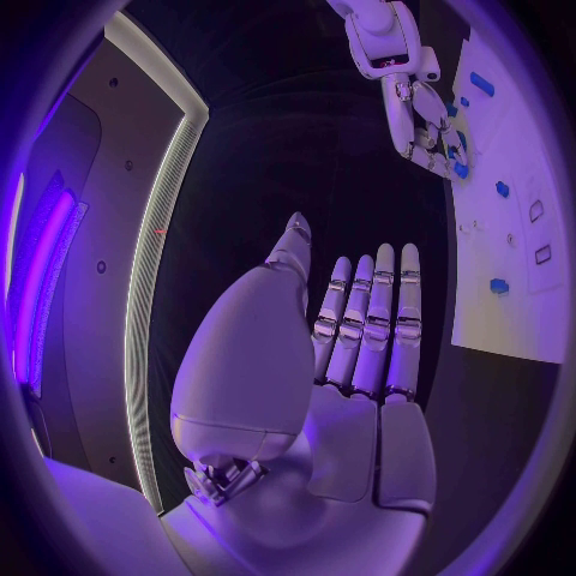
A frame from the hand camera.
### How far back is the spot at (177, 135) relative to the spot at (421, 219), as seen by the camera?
17.7 inches.

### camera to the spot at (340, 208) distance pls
It's 24.6 inches away.

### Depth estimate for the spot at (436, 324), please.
It's about 17.1 inches away.

